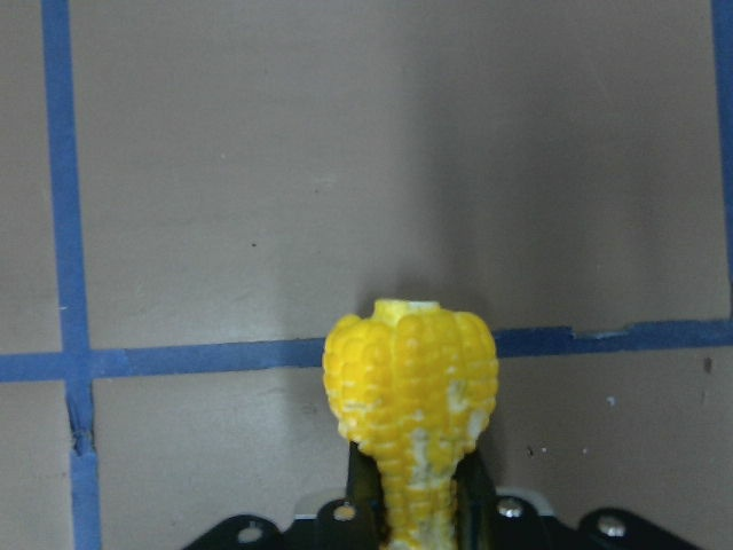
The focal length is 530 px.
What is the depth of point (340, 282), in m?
0.188
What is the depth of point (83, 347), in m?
0.188
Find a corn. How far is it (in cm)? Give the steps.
Position in the image: (410, 371)
Opposite edges: (338, 425), (487, 425)
Apparent size = 487 - 338 = 149 px
True size: about 4.2 cm
Depth = focal length * true size / apparent size = 530 * 4.2 / 149 = 14.9 cm
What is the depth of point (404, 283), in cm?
18.8
